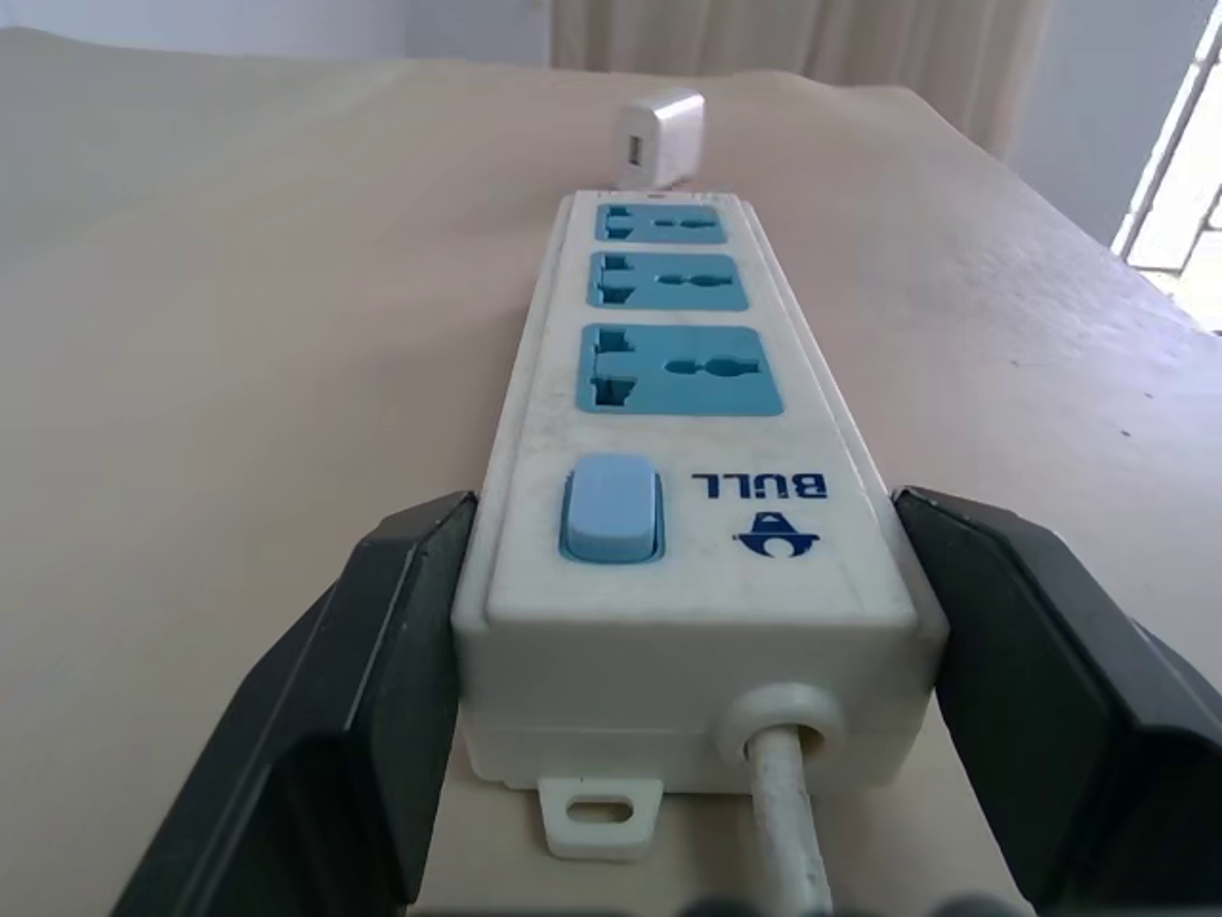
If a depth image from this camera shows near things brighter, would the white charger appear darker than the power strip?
Yes
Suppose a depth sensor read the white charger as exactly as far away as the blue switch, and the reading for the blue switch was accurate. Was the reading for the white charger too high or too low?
Too low
